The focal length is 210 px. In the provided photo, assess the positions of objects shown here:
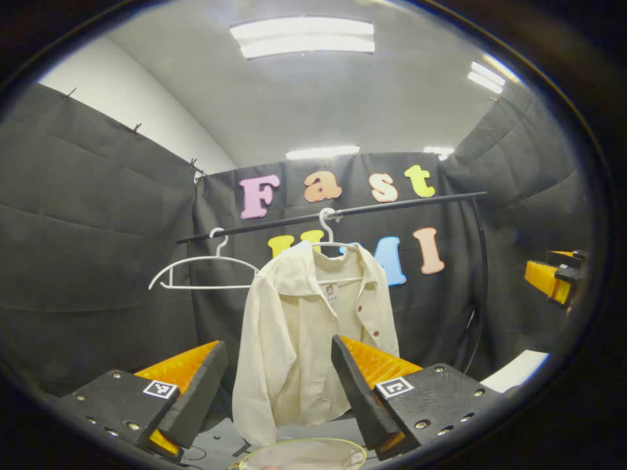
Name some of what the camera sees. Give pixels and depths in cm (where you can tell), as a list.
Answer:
- empty white hanger (202, 267)
- black rail (381, 206): 55.3 cm
- cream shirt (296, 333): 43.7 cm

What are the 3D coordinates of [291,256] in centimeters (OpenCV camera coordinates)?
(-4.9, 5.5, 46.8)

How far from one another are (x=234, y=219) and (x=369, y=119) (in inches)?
89.32

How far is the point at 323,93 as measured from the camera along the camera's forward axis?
1.935 meters

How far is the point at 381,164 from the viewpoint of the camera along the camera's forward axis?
1.341 m

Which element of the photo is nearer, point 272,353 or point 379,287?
point 272,353

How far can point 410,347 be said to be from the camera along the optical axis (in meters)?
0.818

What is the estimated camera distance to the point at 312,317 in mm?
444

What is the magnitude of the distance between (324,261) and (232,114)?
9.072 feet

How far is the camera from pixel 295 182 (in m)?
1.395

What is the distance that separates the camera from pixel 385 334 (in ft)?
1.657

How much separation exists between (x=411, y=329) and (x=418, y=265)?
37.6 cm

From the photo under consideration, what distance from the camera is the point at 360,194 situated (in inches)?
49.25

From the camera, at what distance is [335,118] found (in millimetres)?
2357

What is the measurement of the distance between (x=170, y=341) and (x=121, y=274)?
50.7 cm

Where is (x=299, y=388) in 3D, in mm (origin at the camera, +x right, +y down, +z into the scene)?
(-11, 443, 396)

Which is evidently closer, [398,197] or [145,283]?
[145,283]

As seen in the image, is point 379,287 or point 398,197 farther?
point 398,197
